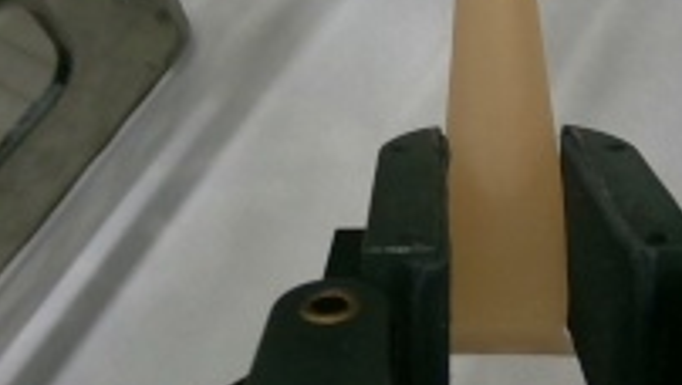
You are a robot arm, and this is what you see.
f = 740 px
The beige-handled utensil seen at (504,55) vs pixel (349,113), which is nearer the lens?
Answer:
the beige-handled utensil seen at (504,55)
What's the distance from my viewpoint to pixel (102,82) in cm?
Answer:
roughly 17.0 centimeters
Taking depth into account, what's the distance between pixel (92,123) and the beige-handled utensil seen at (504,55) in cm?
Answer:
roughly 11.7 centimeters
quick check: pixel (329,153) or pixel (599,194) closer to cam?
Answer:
pixel (599,194)
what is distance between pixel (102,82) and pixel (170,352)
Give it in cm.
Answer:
roughly 6.2 centimeters
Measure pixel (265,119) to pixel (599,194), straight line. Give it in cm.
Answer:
roughly 12.2 centimeters
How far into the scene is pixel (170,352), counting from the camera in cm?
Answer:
roughly 17.0 centimeters
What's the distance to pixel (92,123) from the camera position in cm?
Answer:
roughly 17.5 centimeters
